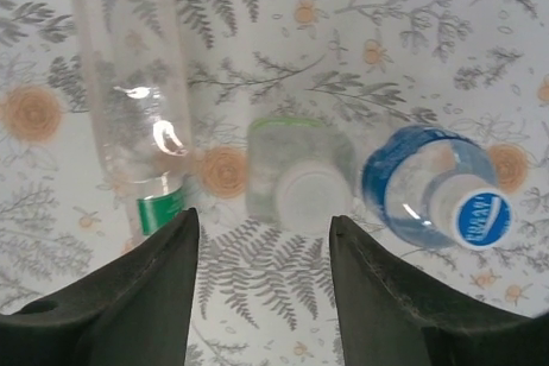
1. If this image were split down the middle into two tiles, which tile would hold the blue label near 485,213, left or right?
right
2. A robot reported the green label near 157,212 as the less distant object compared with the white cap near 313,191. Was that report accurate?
no
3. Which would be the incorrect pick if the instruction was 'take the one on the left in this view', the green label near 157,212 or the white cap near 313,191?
the white cap
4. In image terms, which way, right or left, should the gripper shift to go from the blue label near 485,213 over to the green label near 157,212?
left
